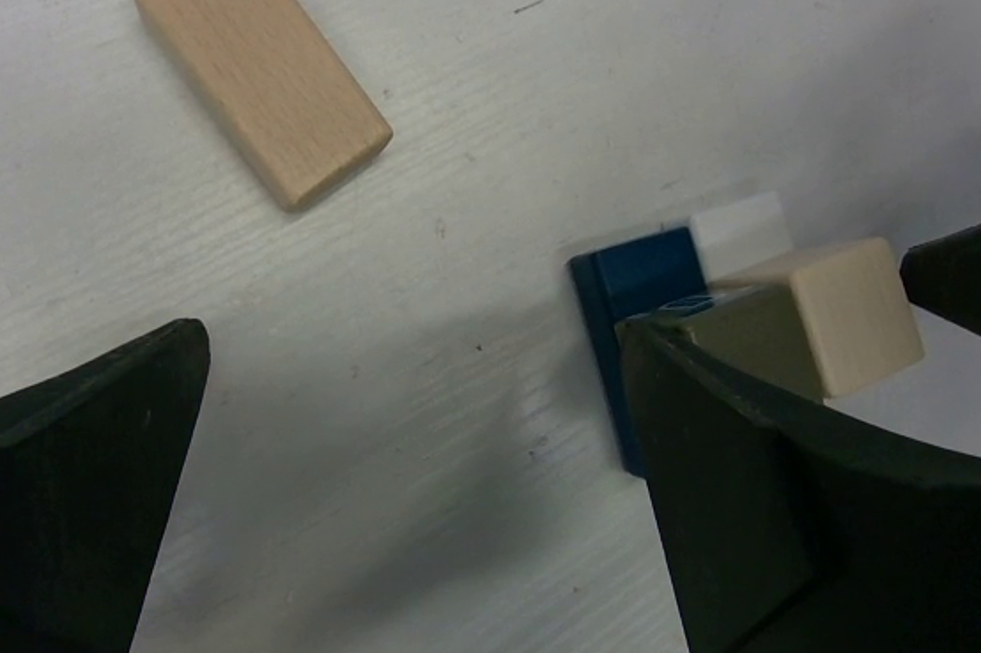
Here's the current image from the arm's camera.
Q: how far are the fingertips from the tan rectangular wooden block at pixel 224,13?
My estimate: 0.089 meters.
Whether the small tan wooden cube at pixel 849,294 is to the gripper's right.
yes
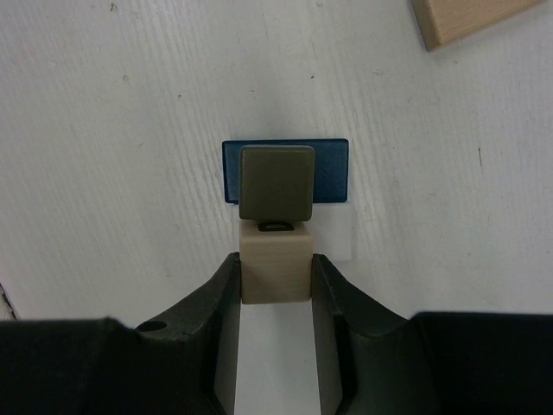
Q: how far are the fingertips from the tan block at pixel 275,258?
My estimate: 0.015 meters.
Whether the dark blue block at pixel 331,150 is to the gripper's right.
yes
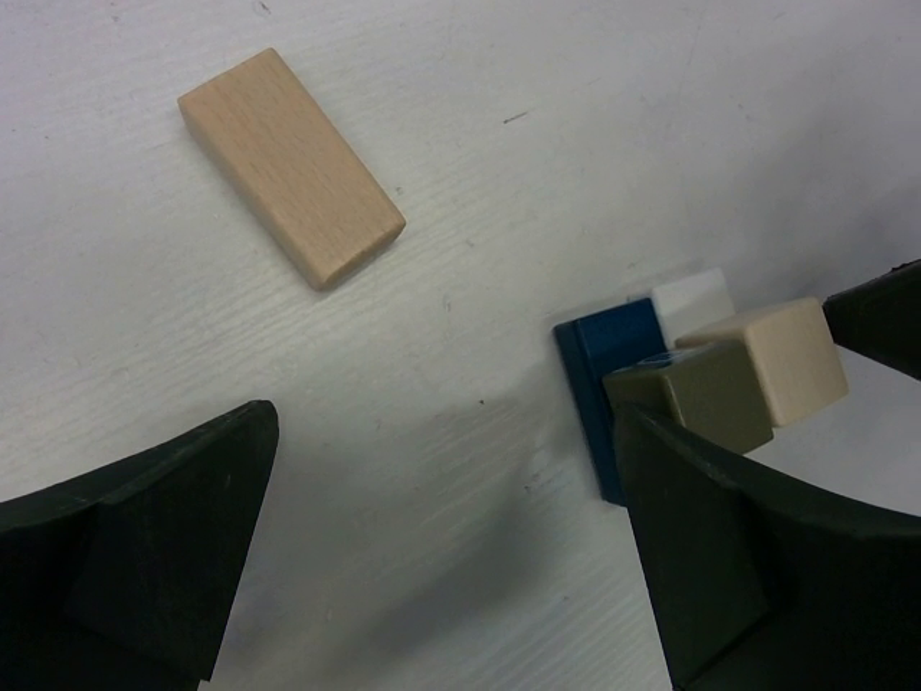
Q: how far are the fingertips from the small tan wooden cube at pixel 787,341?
My estimate: 0.105 meters.
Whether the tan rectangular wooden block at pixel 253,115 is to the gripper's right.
no
